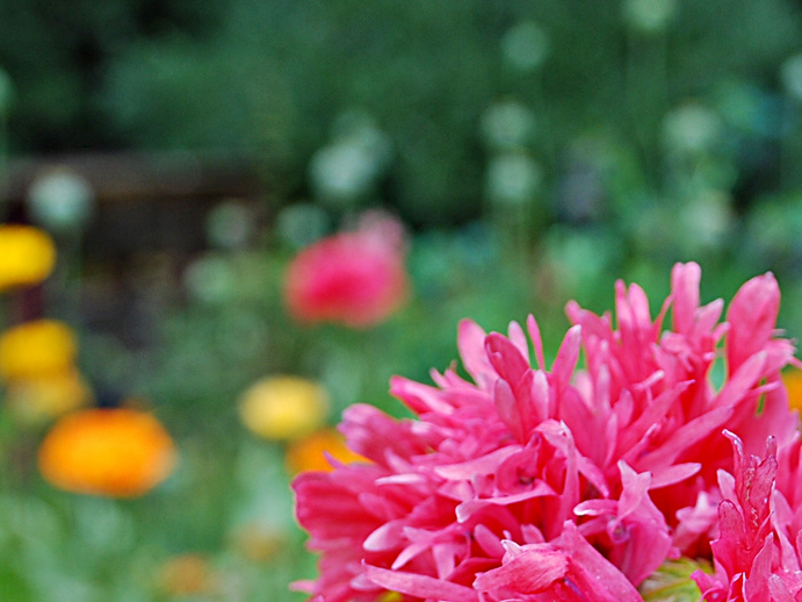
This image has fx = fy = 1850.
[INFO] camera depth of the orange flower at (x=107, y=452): 0.743 m
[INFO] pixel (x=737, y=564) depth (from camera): 0.307 m
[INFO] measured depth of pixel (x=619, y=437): 0.323 m
